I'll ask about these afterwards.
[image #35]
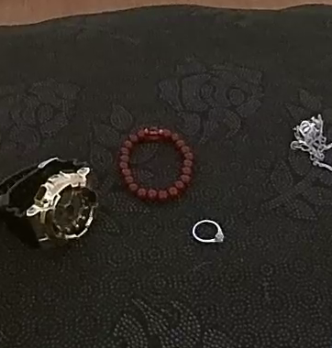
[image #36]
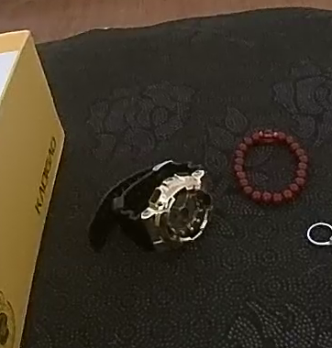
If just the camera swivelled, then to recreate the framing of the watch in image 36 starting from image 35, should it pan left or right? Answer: left
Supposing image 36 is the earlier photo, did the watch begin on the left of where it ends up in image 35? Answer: no
